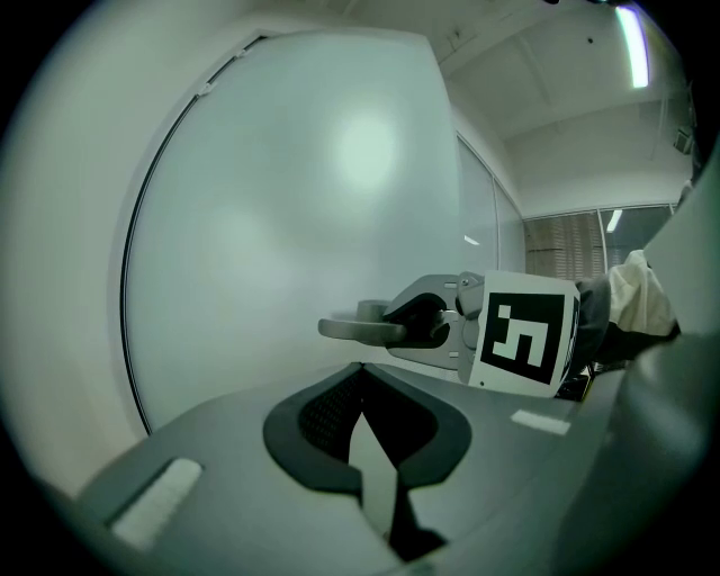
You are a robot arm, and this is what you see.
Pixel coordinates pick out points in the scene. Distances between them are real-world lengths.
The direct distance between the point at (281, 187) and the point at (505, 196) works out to 2122 millimeters.
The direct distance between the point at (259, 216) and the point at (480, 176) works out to 1592 millimeters.
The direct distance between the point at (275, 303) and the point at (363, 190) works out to 501 millimeters.
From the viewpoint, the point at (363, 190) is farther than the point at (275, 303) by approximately 119 millimeters.
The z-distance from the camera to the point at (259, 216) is 434 millimeters.
